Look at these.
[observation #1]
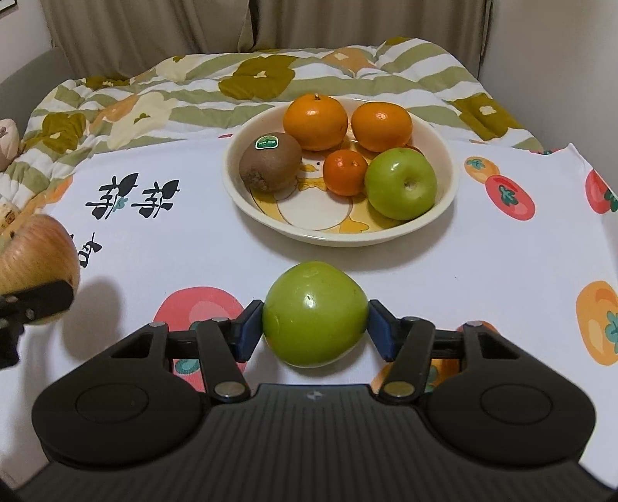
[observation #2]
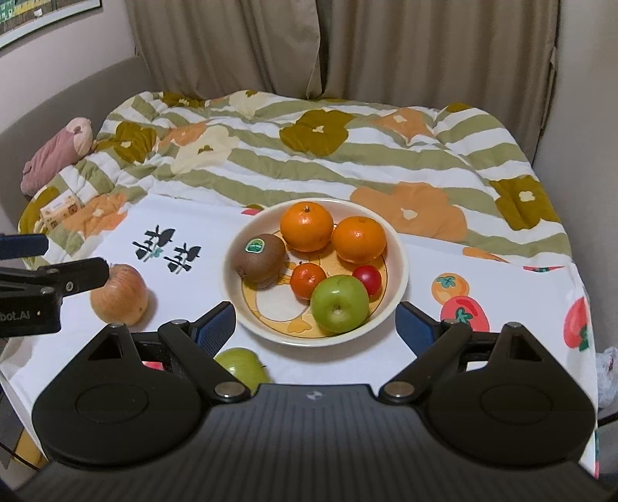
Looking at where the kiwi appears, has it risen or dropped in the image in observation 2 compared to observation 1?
Dropped.
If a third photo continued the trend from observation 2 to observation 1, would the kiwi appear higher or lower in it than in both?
Higher.
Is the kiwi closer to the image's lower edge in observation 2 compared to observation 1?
Yes.
